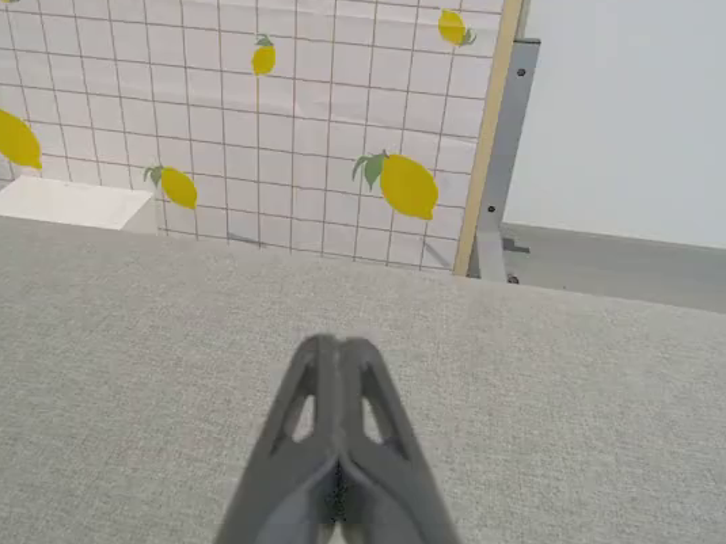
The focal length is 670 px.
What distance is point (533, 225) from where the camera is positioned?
1.127 metres

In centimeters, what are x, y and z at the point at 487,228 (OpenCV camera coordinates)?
(19.9, -6.8, 109.7)

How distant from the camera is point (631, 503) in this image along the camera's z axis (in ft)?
0.931

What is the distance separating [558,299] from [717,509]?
0.167 meters

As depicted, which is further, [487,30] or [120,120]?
[120,120]

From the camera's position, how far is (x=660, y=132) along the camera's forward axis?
1020 millimetres

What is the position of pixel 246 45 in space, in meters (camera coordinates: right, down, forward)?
(-0.150, -0.291, 0.863)

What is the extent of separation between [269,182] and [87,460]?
71.6cm

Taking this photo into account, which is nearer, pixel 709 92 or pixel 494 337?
pixel 494 337

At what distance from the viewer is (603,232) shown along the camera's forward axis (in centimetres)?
111.6

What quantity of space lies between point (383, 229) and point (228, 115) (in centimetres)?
26.7

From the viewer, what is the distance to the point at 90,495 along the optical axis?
10.15 inches

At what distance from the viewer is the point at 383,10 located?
0.820m

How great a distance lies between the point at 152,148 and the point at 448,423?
2.524ft

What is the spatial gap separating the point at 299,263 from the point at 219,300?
0.235 feet

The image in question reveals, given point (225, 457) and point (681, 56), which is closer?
point (225, 457)

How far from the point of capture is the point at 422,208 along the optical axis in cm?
94.3

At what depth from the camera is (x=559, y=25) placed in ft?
3.151

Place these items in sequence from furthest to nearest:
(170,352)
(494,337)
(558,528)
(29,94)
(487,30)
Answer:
(29,94) > (487,30) > (494,337) > (170,352) > (558,528)

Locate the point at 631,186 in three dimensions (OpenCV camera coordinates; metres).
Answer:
(0.412, -0.130, 1.069)

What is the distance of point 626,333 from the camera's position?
40.4 centimetres

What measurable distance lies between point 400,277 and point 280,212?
0.568m

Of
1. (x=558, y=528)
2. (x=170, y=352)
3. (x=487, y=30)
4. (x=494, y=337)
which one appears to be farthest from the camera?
(x=487, y=30)
